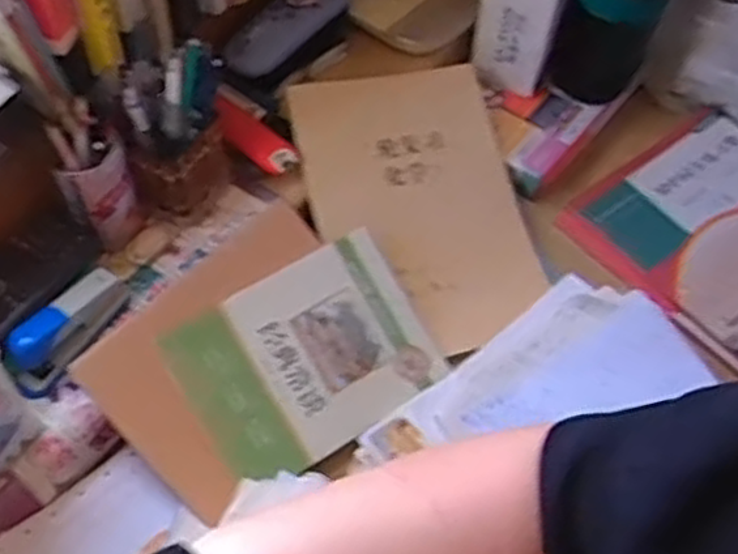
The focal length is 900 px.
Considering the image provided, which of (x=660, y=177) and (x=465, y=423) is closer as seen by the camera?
(x=465, y=423)

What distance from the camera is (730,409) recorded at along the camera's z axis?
0.308 meters

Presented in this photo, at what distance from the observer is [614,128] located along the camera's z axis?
1054 millimetres

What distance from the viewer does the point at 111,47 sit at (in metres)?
0.734

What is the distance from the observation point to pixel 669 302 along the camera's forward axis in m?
0.888

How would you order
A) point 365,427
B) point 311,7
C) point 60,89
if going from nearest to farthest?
point 60,89 → point 365,427 → point 311,7

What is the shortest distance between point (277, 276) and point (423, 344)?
6.03 inches

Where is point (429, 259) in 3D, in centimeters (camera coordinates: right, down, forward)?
(5.7, -1.7, 89.6)

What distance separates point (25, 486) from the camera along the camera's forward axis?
0.714m

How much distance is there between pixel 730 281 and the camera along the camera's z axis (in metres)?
0.900

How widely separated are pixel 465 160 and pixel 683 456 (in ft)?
2.185

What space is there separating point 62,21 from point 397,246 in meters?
0.374

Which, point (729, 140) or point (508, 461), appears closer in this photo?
point (508, 461)

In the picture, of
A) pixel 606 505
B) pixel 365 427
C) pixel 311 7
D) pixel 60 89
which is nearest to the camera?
pixel 606 505

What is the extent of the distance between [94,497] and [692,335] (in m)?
0.560

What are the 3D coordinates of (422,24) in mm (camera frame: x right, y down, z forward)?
(53, -260, 950)

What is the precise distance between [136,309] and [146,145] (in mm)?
148

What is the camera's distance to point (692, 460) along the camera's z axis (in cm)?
29.6

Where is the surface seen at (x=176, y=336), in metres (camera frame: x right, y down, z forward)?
(-0.163, 0.050, 0.750)

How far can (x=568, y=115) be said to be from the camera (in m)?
0.995

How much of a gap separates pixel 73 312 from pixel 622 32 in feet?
1.974

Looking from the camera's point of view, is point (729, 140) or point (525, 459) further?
point (729, 140)

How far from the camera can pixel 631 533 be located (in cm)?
29.2
